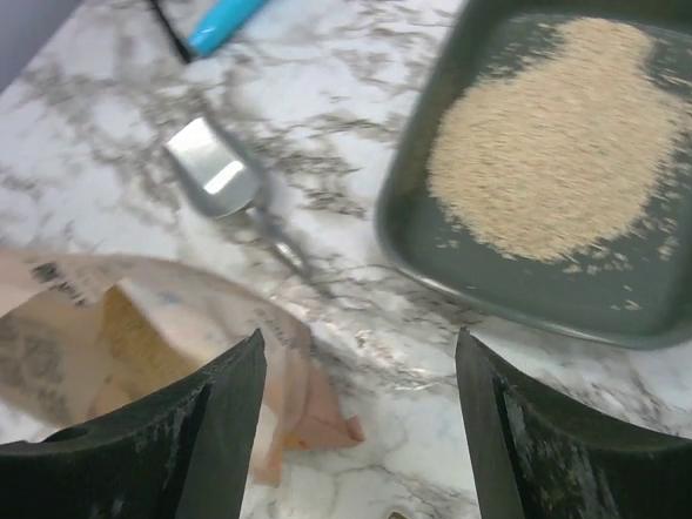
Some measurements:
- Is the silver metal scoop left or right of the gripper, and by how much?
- 154 mm to the left
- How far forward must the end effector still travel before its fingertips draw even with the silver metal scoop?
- 315 mm
